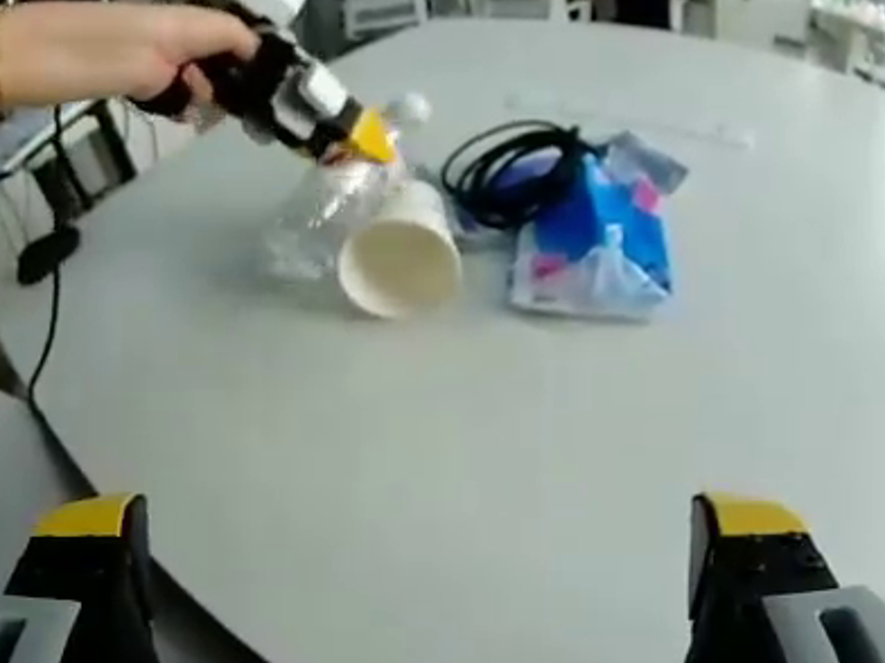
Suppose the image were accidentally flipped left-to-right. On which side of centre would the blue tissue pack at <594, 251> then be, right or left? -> left
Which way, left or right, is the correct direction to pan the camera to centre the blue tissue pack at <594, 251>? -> right
